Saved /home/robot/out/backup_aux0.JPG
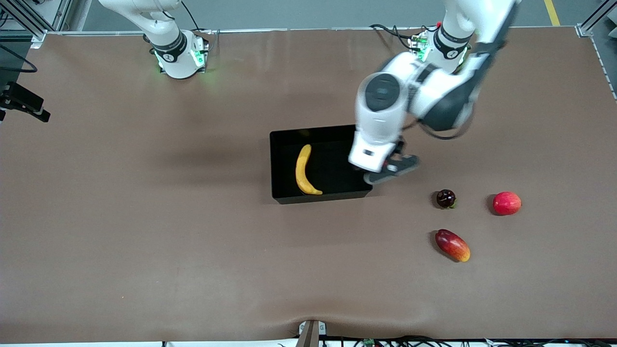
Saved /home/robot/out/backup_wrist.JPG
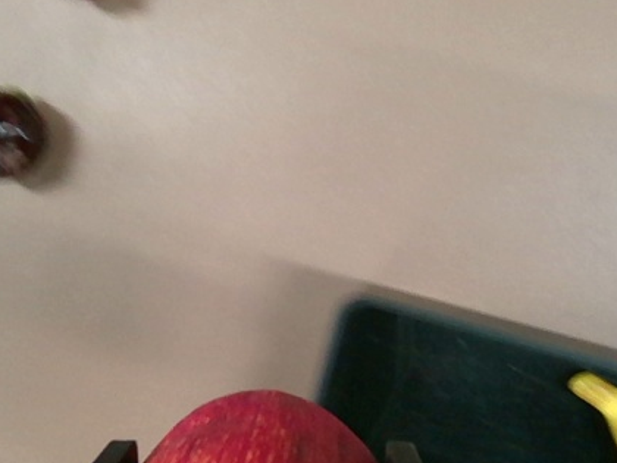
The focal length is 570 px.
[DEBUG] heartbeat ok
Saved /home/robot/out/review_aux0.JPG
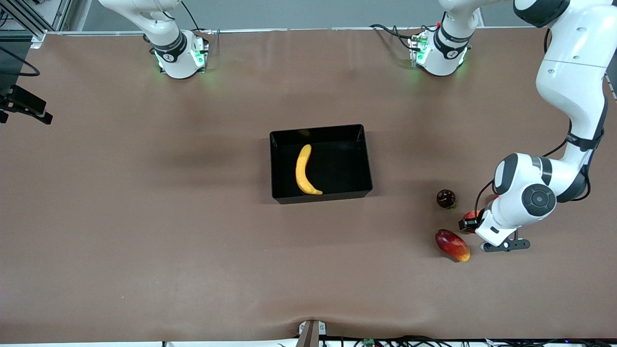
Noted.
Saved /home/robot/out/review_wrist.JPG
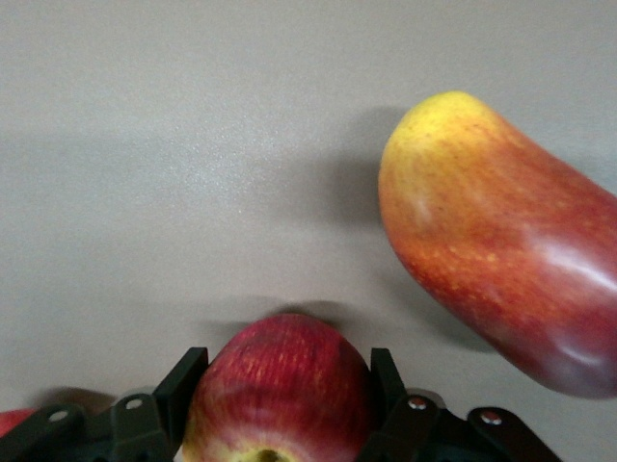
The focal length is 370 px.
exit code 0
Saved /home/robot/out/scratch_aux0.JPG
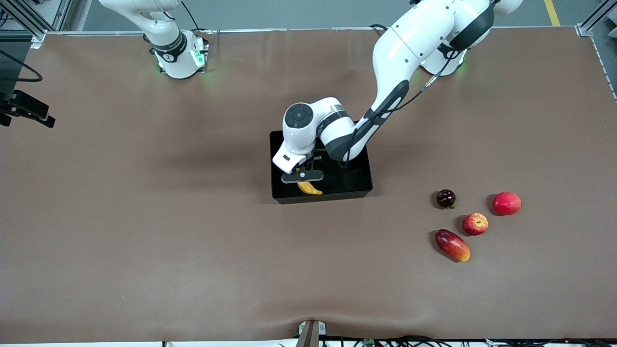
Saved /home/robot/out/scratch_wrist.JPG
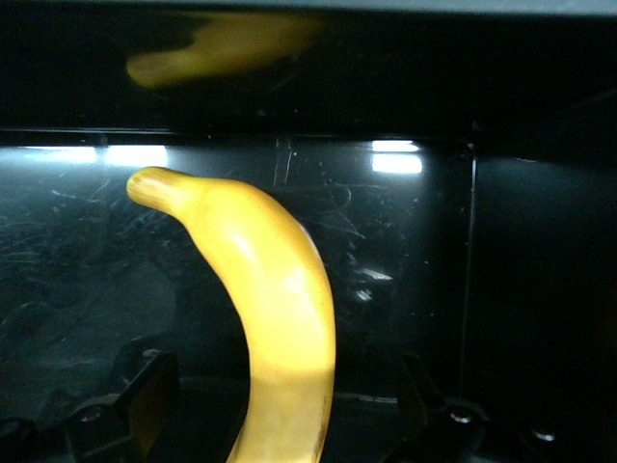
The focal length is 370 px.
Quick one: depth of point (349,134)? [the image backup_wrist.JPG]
380 millimetres
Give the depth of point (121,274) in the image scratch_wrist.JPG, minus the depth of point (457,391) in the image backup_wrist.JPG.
-212 millimetres
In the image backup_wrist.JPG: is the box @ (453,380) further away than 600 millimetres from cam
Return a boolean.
false
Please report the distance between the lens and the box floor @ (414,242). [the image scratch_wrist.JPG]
171 millimetres
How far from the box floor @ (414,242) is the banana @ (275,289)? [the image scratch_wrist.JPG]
72 millimetres
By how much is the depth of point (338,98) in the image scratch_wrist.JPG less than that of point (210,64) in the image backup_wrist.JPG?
265 millimetres
